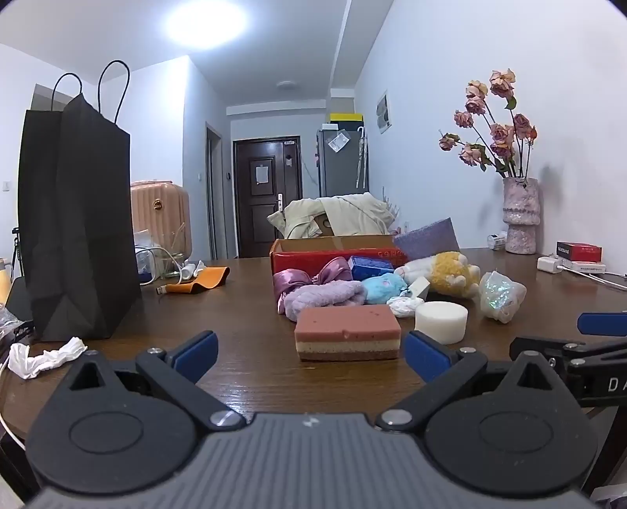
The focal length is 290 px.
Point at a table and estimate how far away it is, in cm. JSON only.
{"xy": [243, 376], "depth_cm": 24.5}
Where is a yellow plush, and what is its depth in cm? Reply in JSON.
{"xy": [450, 274], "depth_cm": 36.7}
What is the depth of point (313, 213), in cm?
138.7
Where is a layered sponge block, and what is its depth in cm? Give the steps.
Location: (347, 332)
Edge pixels: (294, 335), (401, 331)
Span in the image = √((401 − 294)² + (335 − 331)²) = 107 px
Physical span ≈ 9.9 cm
Distance from the camera = focal length × physical span / span in the image = 290 × 9.9 / 107 = 26.8 cm
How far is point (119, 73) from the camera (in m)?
2.341
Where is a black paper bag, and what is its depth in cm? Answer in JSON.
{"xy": [78, 219], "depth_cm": 27.1}
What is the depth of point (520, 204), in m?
0.706
